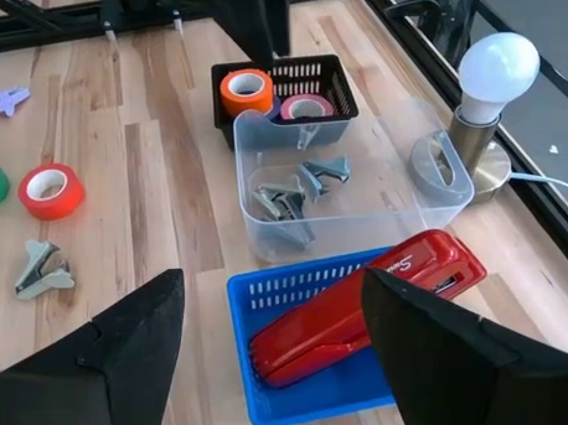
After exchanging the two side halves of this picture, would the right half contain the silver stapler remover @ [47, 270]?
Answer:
yes
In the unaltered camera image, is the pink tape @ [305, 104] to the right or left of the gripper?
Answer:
right
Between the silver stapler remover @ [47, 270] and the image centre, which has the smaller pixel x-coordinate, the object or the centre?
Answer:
the object
